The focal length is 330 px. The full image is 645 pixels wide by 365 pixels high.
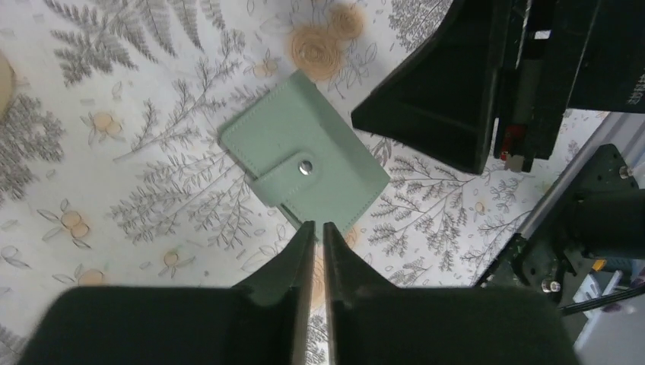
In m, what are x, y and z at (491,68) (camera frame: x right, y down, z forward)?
(0.062, -0.043, 0.120)

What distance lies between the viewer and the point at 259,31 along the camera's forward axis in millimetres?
237

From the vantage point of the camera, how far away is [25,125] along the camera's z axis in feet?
0.599

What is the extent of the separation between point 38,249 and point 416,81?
0.220 meters

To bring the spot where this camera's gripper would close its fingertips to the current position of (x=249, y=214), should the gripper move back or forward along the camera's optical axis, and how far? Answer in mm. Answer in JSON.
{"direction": "forward", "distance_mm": 72}

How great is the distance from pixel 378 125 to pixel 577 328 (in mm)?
305

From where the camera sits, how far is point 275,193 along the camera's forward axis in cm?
21.5

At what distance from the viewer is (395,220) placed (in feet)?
0.853

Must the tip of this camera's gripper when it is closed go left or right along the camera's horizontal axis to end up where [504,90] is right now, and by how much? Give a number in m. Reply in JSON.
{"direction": "right", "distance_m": 0.075}

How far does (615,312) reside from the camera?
338mm

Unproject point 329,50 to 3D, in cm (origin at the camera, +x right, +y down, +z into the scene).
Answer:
(0.4, -10.6, 25.6)

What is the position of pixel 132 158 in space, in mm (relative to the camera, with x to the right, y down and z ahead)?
(-118, -17, 200)

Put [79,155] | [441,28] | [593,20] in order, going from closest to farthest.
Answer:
1. [593,20]
2. [441,28]
3. [79,155]

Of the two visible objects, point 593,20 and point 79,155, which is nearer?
point 593,20

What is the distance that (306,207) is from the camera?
22.2 centimetres

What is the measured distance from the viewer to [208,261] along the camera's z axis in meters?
0.209

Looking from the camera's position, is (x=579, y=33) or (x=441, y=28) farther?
(x=441, y=28)

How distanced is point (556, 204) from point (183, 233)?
0.341 metres

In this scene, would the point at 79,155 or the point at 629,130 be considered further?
the point at 629,130

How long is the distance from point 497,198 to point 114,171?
0.306 m

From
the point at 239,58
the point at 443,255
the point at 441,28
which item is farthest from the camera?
the point at 443,255

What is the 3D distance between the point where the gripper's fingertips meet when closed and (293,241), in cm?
3.6

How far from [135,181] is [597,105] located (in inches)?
9.24

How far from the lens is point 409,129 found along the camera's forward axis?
0.574 feet

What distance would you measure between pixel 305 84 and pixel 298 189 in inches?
3.05

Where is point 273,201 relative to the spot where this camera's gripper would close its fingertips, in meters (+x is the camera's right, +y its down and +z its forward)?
(-0.031, -0.009, 0.066)

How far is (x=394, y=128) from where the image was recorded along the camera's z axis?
0.593 ft
